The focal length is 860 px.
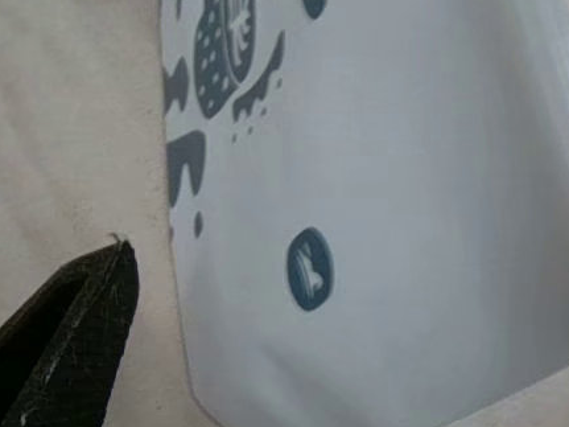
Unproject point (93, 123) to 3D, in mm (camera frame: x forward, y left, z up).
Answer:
(166, 34, 16)

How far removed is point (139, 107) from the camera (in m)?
0.17

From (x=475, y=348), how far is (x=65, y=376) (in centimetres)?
4.6

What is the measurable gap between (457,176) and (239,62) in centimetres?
5.5

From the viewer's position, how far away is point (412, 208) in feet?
0.30

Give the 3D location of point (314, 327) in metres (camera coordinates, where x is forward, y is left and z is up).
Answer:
(0.111, -0.004, -0.015)

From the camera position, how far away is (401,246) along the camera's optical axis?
3.73 inches

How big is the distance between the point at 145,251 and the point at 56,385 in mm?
62

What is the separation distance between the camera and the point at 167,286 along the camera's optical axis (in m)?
0.15

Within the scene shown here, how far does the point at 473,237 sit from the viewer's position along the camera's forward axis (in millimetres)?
85

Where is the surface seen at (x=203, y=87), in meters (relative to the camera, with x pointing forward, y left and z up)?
(0.149, 0.013, 0.020)

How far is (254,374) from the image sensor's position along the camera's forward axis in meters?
0.13

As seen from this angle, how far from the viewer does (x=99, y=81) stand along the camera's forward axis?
0.17m

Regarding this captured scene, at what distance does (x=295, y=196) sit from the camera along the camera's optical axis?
11.5 cm

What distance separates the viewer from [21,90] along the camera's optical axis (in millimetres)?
166

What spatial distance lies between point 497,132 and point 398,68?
0.056 ft

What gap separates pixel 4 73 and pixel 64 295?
7.1cm

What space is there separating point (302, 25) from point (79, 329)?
0.153 ft
